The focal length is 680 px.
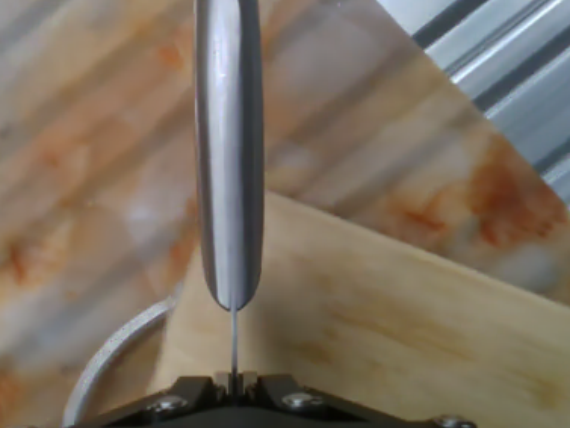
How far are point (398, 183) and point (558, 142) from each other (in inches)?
2.90

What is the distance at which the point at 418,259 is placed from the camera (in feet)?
0.964

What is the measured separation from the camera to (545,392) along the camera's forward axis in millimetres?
296

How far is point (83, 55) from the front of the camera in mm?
306

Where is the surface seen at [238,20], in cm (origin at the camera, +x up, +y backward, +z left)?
(4.3, -15.0, 1.0)

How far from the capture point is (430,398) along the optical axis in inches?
11.63

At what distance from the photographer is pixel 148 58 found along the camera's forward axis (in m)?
0.306

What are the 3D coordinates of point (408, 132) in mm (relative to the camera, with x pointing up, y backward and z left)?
(37, -310, -56)

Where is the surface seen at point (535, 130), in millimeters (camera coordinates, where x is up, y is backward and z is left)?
(37, -313, -112)

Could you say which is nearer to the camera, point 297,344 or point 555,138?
point 297,344

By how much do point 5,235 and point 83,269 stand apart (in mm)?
40

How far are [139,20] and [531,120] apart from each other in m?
0.182

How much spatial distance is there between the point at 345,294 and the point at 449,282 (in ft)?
0.145

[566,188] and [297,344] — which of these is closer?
[297,344]

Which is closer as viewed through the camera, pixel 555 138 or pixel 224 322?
pixel 224 322

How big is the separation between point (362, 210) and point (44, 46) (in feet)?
0.535

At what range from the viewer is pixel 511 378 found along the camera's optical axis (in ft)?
0.971

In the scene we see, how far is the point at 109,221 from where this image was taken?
30.8cm

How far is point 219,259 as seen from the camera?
15.9cm

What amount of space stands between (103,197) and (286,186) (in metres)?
0.084

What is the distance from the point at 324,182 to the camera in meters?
0.310
